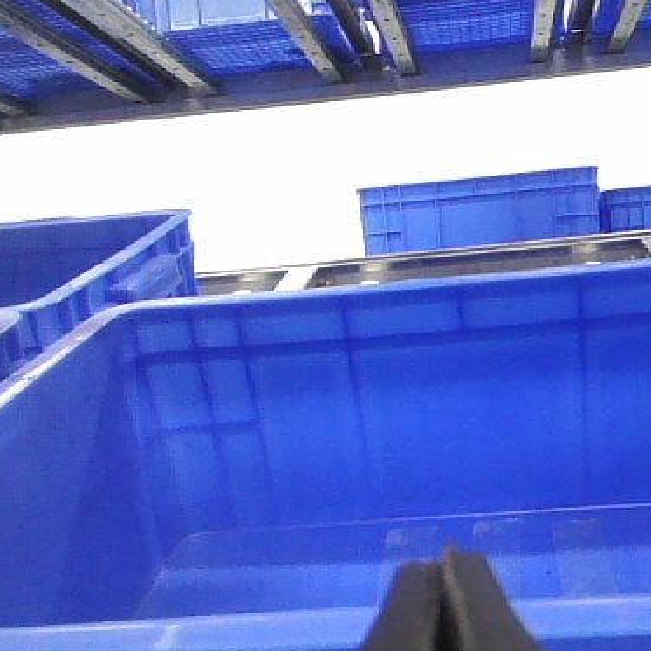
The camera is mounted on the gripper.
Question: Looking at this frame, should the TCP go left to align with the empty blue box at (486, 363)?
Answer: no

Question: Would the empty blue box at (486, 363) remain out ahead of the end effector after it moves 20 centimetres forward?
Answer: yes

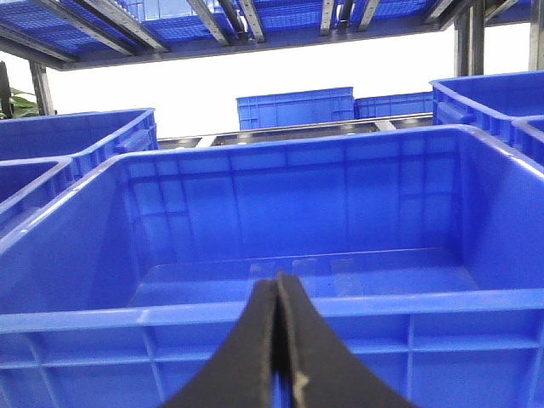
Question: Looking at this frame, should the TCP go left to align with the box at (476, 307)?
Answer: no

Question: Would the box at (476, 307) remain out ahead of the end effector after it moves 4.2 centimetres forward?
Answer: yes

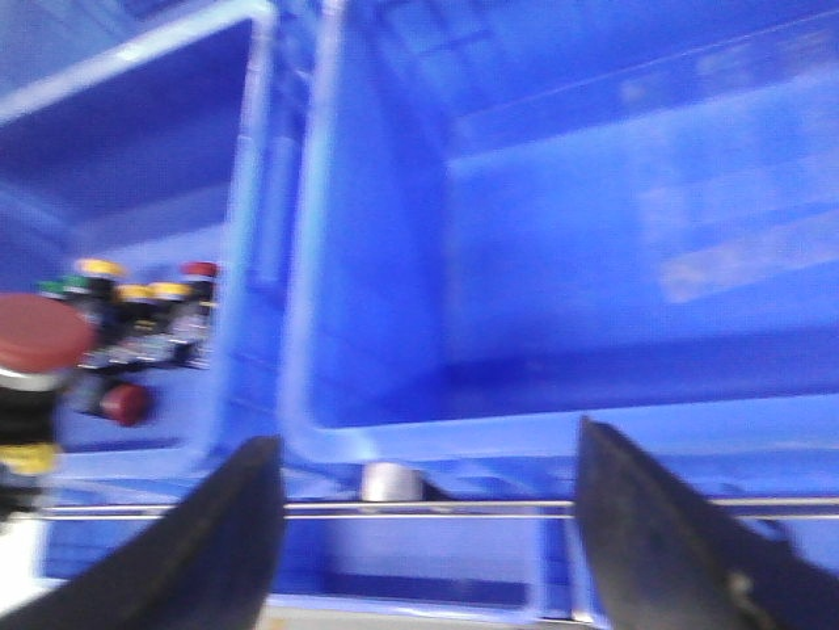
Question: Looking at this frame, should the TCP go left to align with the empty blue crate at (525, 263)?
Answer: no

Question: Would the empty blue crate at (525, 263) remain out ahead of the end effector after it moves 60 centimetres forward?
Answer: no

